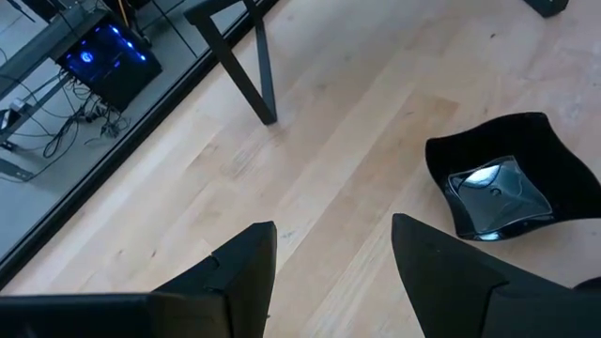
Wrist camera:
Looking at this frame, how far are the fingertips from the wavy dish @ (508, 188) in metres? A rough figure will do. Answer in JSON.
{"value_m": 0.20}
